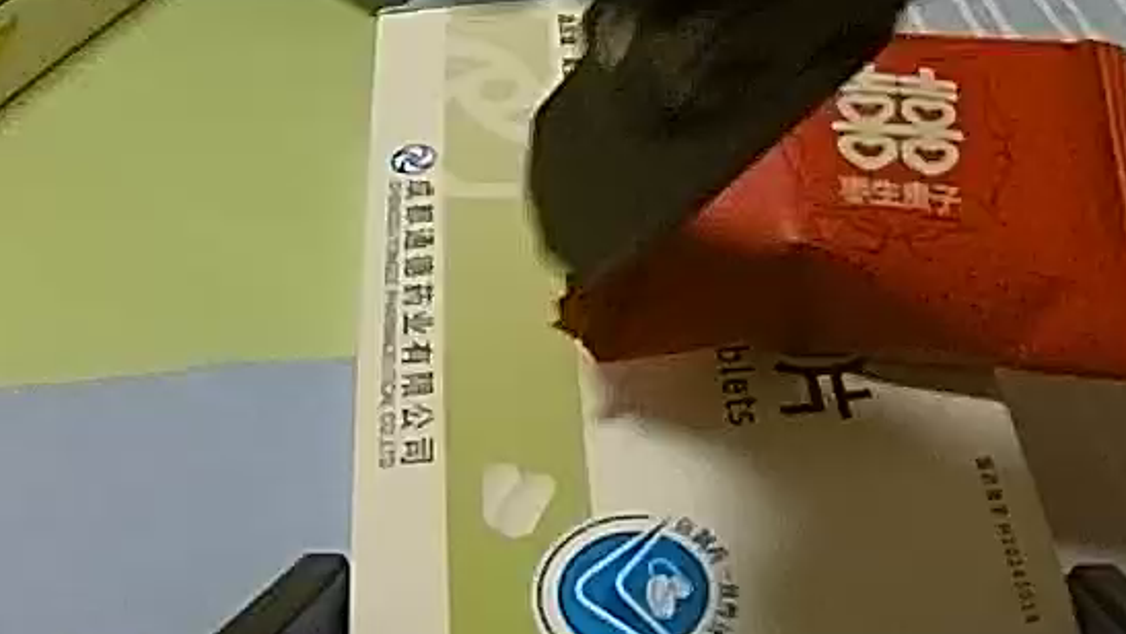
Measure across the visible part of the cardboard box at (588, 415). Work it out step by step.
Physical size ~ 6.6 cm
Edge pixels: (361, 436), (984, 379)
Size in pixels = sqrt((984 - 361)**2 + (436 - 379)**2) = 626 px
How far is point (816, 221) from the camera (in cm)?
15.8
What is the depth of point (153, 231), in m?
0.224
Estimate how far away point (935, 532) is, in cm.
14.8
